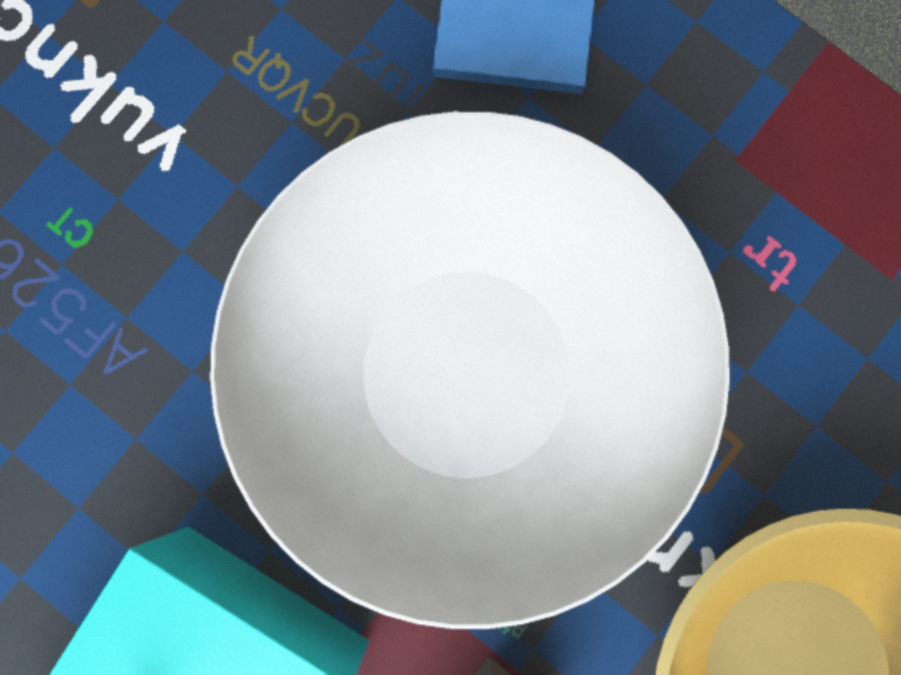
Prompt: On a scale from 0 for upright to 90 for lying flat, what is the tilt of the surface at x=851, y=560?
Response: Approximately 32 degrees

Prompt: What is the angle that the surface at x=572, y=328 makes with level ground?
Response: Approximately 31 degrees

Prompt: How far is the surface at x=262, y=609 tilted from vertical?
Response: Approximately 0 degrees

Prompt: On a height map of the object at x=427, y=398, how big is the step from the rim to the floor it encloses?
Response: Approximately 61 mm

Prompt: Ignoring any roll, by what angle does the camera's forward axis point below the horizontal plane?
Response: Approximately 84 degrees

